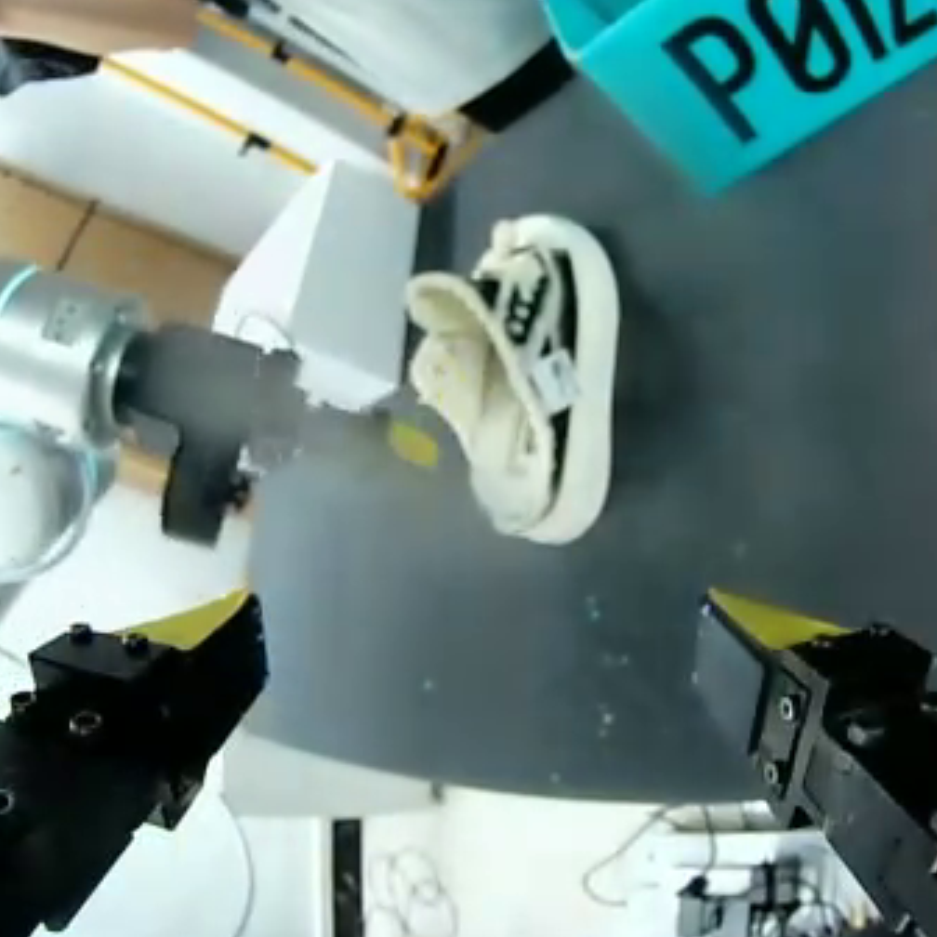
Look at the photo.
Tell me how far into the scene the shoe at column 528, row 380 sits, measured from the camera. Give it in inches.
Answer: About 14.4 in.
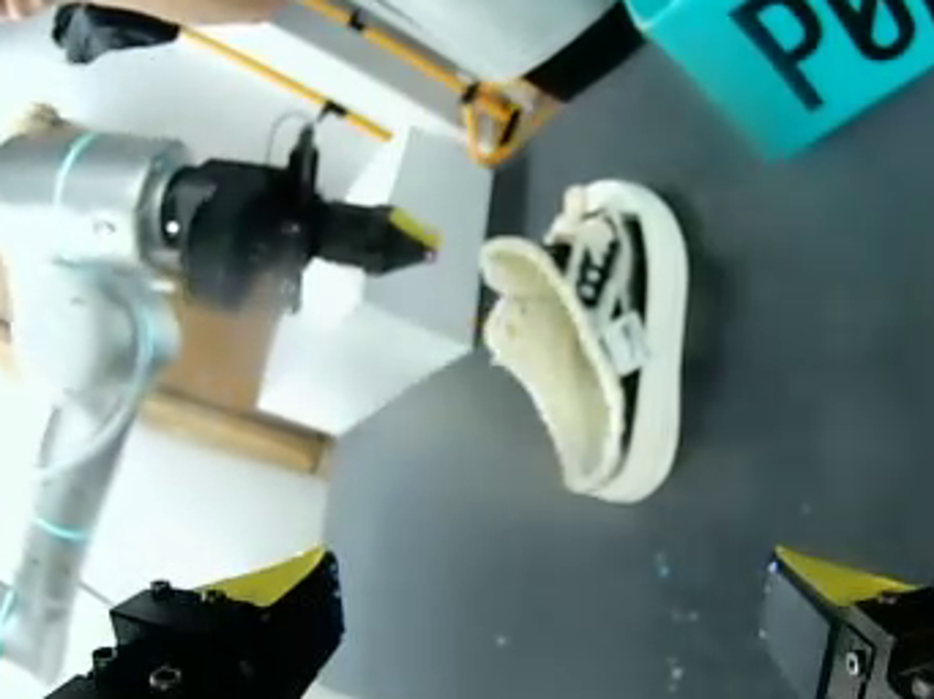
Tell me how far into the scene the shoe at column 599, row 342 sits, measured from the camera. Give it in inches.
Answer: About 14.4 in.
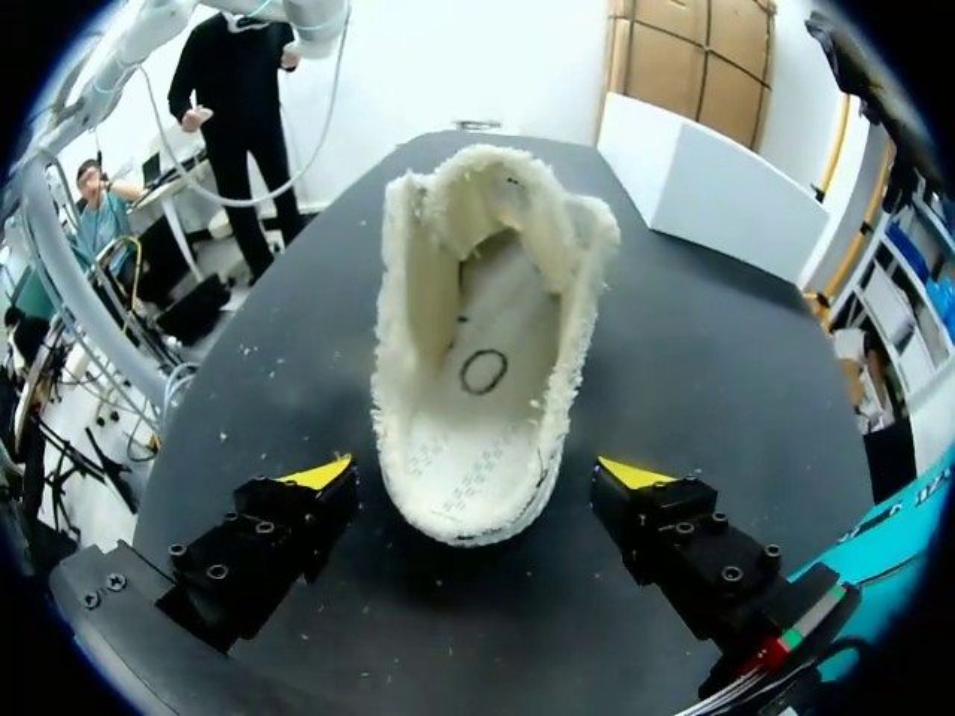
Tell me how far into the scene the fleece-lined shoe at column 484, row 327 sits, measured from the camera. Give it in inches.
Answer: About 7.5 in.
